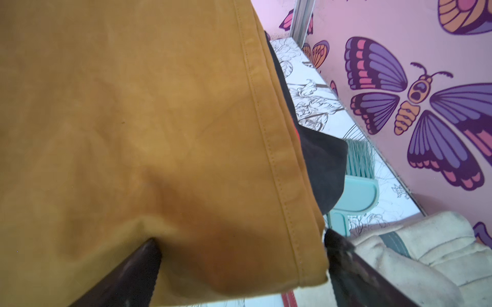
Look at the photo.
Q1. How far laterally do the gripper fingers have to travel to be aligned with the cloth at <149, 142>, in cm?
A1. 5.7 centimetres left.

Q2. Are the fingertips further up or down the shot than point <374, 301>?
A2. Up.

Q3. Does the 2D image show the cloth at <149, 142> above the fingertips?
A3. Yes.

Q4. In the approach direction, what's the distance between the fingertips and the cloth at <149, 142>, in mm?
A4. Approx. 32 millimetres.

